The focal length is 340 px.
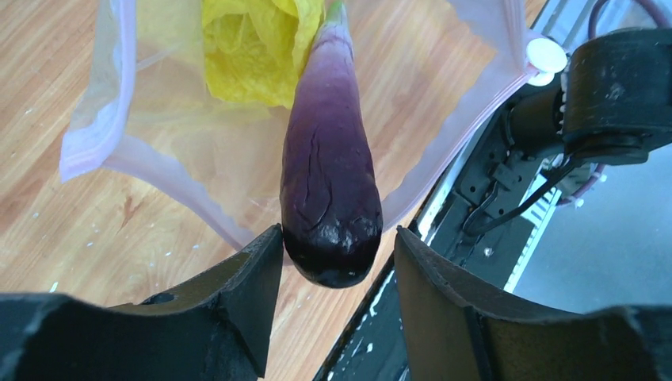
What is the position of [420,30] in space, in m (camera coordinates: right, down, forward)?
(0.075, -0.157, 0.329)

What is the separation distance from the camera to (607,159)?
9.77 inches

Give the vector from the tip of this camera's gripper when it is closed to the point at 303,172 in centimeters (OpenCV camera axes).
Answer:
(-1.4, -2.6, -1.4)

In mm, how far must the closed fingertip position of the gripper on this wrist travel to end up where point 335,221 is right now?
26

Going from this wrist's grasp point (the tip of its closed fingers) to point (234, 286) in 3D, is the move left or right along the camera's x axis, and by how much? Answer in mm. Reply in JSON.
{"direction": "left", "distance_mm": 25}

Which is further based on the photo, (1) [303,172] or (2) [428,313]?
(1) [303,172]

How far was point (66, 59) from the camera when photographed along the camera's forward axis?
251 mm

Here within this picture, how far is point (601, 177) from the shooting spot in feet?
1.226

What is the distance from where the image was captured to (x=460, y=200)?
340 millimetres

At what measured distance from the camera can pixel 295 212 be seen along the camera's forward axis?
5.08 inches

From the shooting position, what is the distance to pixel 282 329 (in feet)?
0.960

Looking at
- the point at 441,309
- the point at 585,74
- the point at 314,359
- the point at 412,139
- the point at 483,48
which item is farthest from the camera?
the point at 483,48

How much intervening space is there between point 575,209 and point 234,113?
37.1 cm

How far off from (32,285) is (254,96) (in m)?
0.211

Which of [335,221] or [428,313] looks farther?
[335,221]

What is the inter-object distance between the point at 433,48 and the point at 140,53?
257 mm

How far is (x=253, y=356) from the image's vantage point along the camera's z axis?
10.0cm

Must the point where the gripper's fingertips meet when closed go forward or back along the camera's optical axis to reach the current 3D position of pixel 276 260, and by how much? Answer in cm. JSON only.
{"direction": "back", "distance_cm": 1.9}

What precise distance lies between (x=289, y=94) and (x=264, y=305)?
5.89 inches

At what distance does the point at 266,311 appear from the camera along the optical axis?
115mm

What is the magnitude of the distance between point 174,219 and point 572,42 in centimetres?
44.6

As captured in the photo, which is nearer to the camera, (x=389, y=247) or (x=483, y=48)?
(x=389, y=247)

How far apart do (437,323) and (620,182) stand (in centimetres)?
43.3

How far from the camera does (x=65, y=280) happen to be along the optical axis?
0.250m

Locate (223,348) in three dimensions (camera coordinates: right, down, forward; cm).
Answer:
(-2.5, 3.3, 7.3)

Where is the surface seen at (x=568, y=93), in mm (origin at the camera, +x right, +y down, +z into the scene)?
(171, -76, 257)

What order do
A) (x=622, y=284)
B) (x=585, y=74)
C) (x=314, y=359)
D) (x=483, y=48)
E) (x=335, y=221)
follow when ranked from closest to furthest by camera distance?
(x=335, y=221)
(x=585, y=74)
(x=314, y=359)
(x=483, y=48)
(x=622, y=284)
